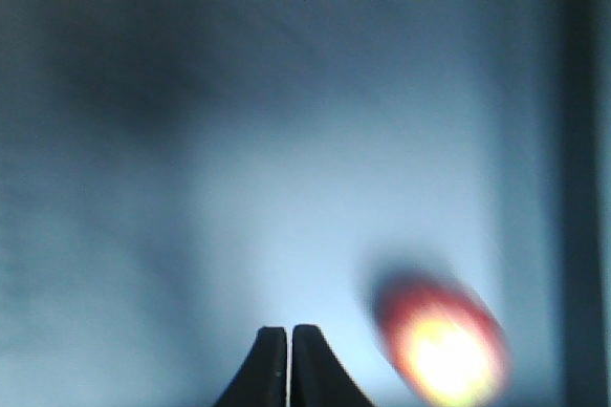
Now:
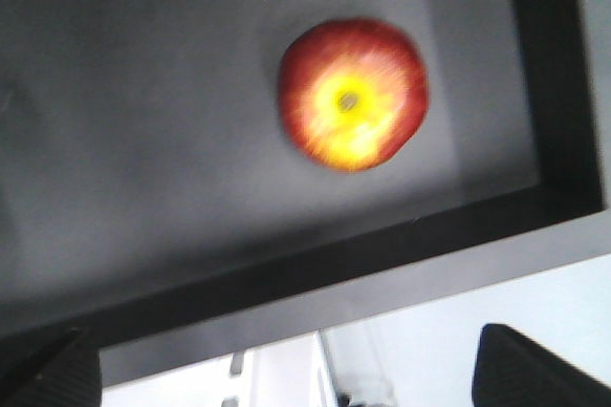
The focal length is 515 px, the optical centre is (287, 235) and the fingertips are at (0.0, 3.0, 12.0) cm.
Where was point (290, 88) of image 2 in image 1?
[396, 321]
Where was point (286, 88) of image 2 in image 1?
[392, 319]
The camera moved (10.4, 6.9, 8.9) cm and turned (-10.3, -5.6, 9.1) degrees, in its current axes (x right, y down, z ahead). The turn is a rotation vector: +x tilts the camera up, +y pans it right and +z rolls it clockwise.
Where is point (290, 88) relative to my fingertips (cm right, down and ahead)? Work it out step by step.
Same point in image 1: (396, 321)
Lens distortion: small
With the camera's turn undone = (396, 321) rotated by (10.3, 5.6, -9.1) degrees = (453, 206)
Shift in x = 453 - 290 = 163 px
Pixels from centre = 453 - 287 = 166 px
Depth = (focal length * move right - pixels from centre * move ahead) / shift = (515 * 10.4 - 166 * 8.9) / 163 = (5356 - 1477.4) / 163 = 3878.6 / 163 = 23.8 cm
Right of the camera = (x - centre x) * depth / focal length = (290 - 287) * 23.8 / 515 = 0.1 cm
Down from the camera = (y - centre y) * depth / focal length = (88 - 235) * 23.8 / 515 = -6.8 cm
Offset = (right, down, depth) - fingertips = (0.1, -6.8, 23.8) - (0.0, 3.0, 12.0) = (0.1, -9.8, 11.8) cm
Would closing now pinch that exact spot? no
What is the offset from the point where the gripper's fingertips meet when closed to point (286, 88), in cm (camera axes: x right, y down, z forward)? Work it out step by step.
Same point in image 1: (392, 319)
Lens distortion: small
With the camera's turn undone = (392, 319) rotated by (10.3, 5.6, -9.1) degrees = (449, 205)
Shift in x = 449 - 286 = 163 px
Pixels from centre = 449 - 287 = 162 px
Depth = (focal length * move right - pixels from centre * move ahead) / shift = (515 * 10.4 - 162 * 8.9) / 163 = (5356 - 1441.8) / 163 = 3914.2 / 163 = 24.0 cm
Right of the camera = (x - centre x) * depth / focal length = (286 - 287) * 24.0 / 515 = 0.0 cm
Down from the camera = (y - centre y) * depth / focal length = (88 - 235) * 24.0 / 515 = -6.9 cm
Offset = (right, down, depth) - fingertips = (0.0, -6.9, 24.0) - (0.0, 3.0, 12.0) = (0.0, -9.9, 12.0) cm
Would closing now pinch that exact spot? no
